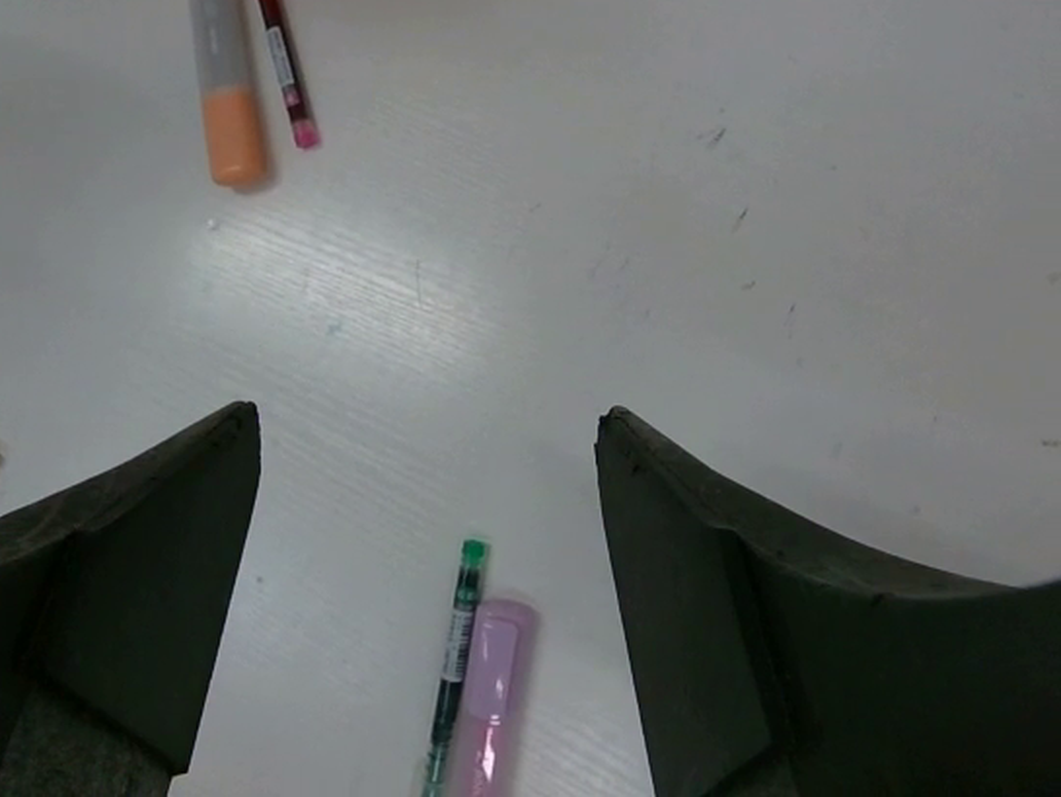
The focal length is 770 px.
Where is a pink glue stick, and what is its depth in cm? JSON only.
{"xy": [505, 630], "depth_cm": 31.6}
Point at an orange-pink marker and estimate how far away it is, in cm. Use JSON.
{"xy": [224, 65], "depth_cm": 35.9}
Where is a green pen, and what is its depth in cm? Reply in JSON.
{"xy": [474, 552], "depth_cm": 32.9}
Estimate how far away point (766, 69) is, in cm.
32.6
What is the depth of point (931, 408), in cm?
30.4
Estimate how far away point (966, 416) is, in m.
0.301
